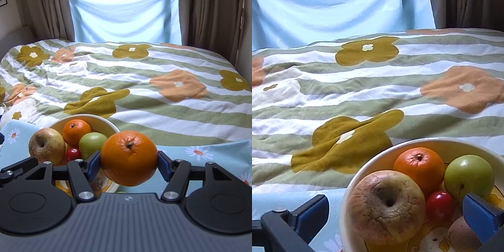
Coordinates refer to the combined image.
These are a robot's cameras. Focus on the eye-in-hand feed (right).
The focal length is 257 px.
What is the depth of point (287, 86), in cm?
87.7
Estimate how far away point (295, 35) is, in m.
1.372
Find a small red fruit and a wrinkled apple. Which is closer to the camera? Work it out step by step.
Small red fruit: at (440, 205), depth ≈ 24.7 cm
Wrinkled apple: at (385, 208), depth ≈ 21.7 cm
Depths: 21.7 < 24.7
Answer: wrinkled apple
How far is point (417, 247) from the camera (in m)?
0.242
